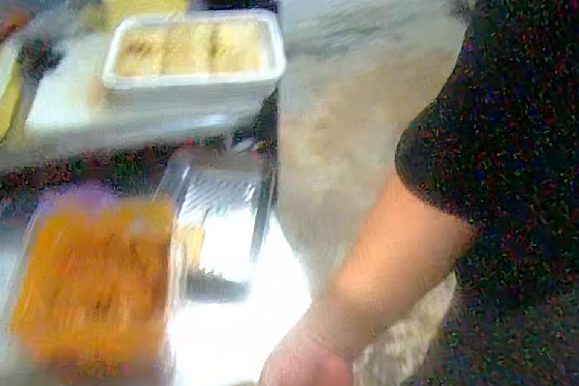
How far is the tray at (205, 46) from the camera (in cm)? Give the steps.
Endpoints: (106, 54), (284, 47)
Physical size ≈ 31.6 cm
Size in the image = sqrt((284 - 106)^2 + (54 - 47)^2) = 178 px
Focal length ≈ 450 px
Depth = focal length * physical size / size in the image = 450 * 31.6 / 178 = 79.9 cm
